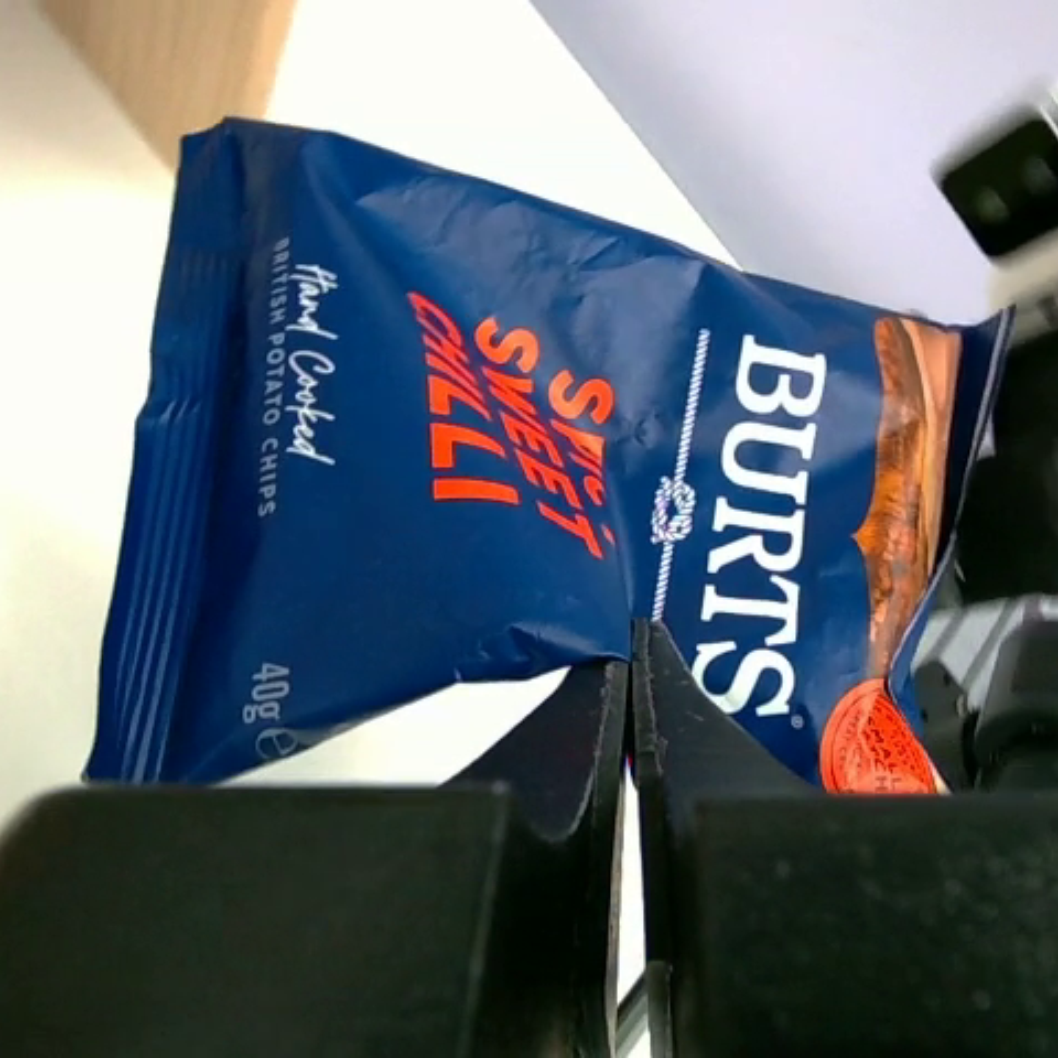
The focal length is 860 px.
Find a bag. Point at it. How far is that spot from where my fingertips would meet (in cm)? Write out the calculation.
Where the fingertips would meet: pixel (638, 648), depth ≈ 14.9 cm
Bag: pixel (461, 428), depth ≈ 13.6 cm
Ahead = object depth - fingertip depth = 13.6 - 14.9 = -1.3 cm
Right of the fingertips ≈ -2.8 cm
Down from the fingertips ≈ -3.6 cm
Distance = √(ahead² + right² + down²) = √((-1.3)² + (-2.8)² + (-3.6)²) = 4.7 cm
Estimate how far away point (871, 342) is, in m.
0.19
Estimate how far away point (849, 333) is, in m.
0.18
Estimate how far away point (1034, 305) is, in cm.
27.0
